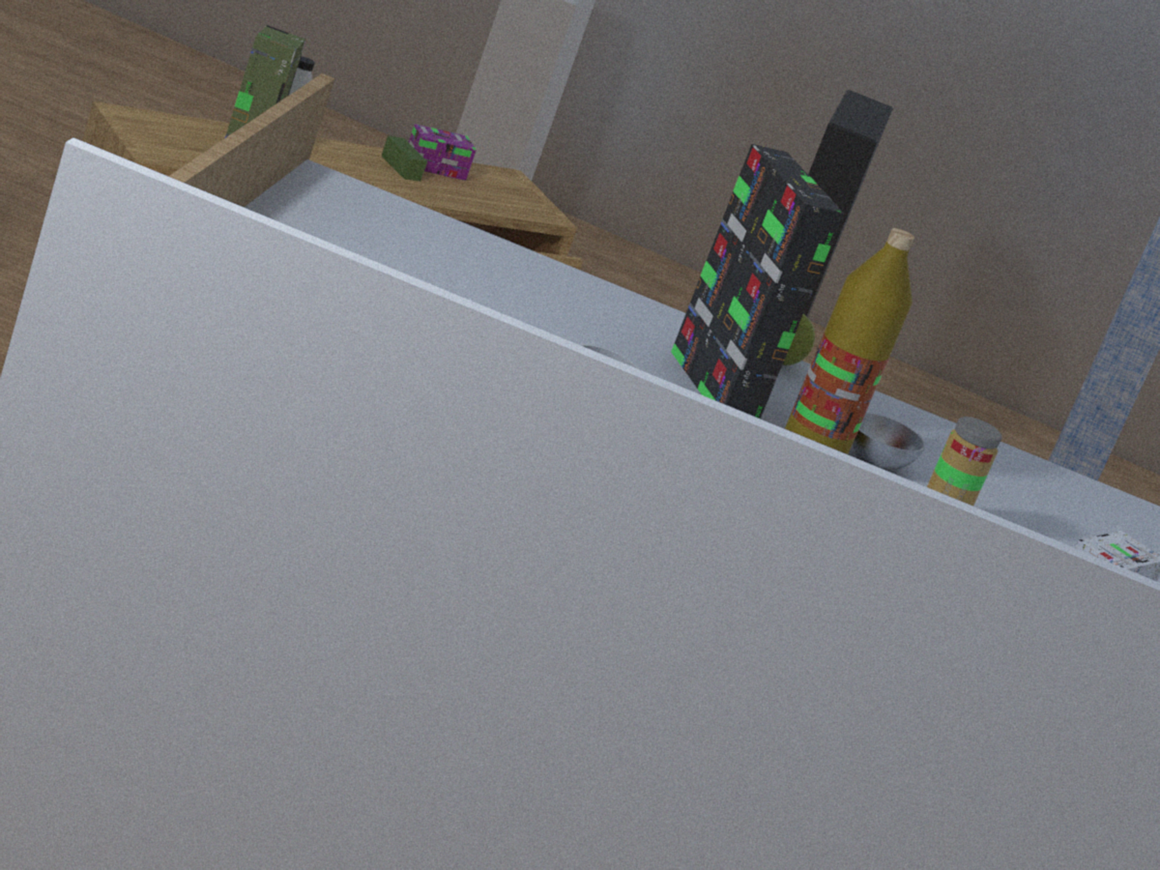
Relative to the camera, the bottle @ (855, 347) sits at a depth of 3.27 meters.
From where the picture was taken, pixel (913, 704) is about 2.70 meters away.
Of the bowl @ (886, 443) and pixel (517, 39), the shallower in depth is the bowl @ (886, 443).
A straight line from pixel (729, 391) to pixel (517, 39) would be 2.64 meters long.
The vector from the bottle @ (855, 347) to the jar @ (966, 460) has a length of 0.20 meters.
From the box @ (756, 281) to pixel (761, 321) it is 0.06 meters.
